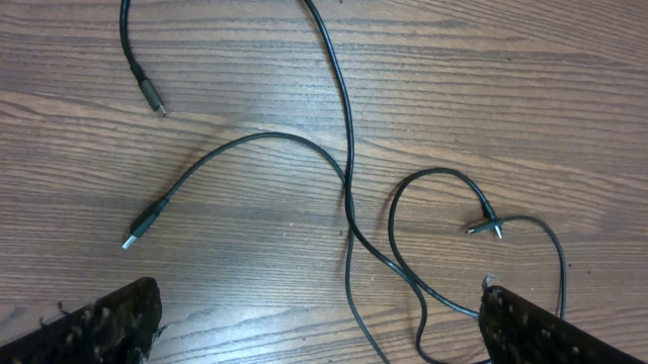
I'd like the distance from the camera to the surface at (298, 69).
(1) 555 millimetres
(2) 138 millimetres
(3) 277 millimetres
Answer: (3) 277 millimetres
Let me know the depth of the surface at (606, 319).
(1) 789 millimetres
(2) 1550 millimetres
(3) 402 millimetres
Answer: (3) 402 millimetres
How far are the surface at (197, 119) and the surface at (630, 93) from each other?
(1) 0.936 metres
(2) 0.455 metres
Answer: (2) 0.455 metres
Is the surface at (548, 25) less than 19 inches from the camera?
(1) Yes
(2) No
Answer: (1) Yes
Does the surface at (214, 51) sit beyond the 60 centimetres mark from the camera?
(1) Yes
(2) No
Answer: (2) No
